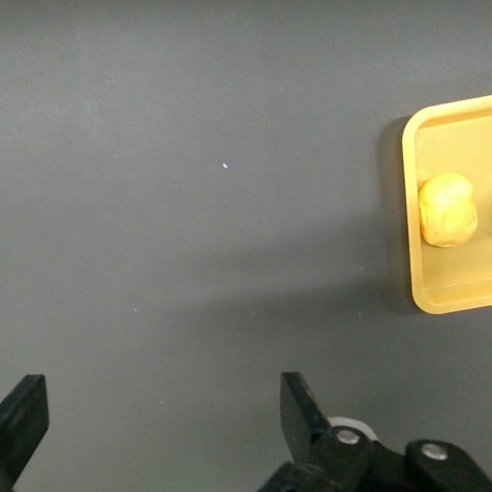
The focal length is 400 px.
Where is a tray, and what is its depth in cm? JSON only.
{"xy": [466, 137], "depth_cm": 49.0}
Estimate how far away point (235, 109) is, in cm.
48.6
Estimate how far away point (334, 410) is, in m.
0.570
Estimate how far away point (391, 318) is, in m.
0.543
